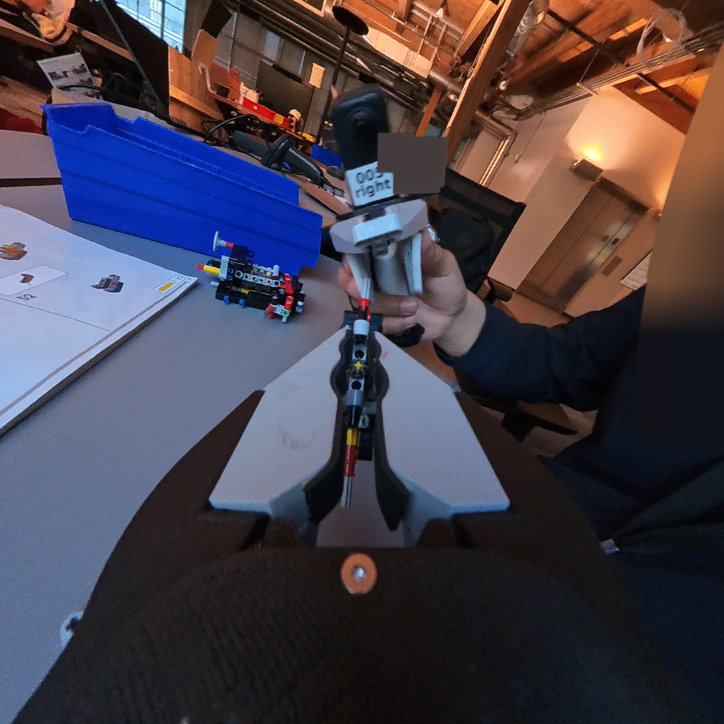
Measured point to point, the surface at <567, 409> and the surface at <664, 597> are 0.70 m apart.
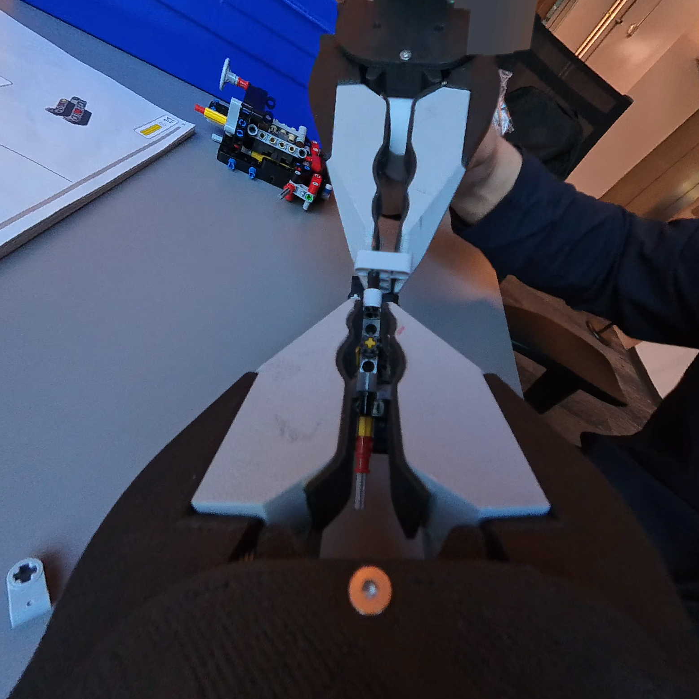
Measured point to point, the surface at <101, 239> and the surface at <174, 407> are 0.10 m apart.
